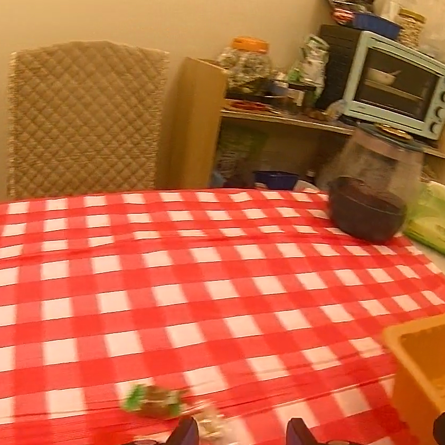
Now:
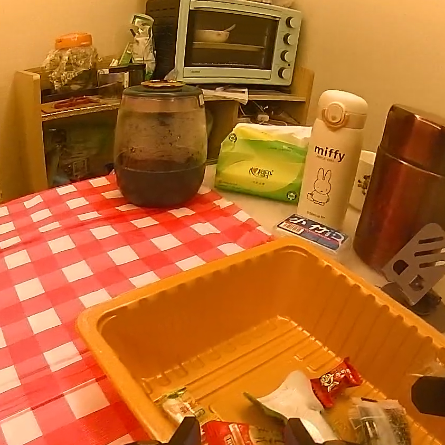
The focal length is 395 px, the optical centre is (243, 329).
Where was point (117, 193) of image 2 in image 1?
[322, 214]
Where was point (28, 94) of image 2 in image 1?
[207, 85]
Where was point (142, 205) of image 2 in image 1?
[350, 233]
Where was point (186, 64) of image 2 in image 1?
[355, 98]
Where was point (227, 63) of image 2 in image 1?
[388, 106]
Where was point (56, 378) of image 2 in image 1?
[320, 376]
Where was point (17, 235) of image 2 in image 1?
[236, 226]
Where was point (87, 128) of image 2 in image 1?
[244, 131]
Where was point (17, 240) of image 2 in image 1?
[240, 233]
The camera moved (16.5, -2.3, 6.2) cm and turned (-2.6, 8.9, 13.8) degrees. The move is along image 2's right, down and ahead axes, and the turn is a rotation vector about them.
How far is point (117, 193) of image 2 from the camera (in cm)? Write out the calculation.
In image 1: (322, 214)
Lens distortion: too large to triangulate
Depth ~ 52.7 cm
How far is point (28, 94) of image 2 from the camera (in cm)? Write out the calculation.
In image 1: (207, 85)
Lens distortion: too large to triangulate
Depth ~ 75.0 cm
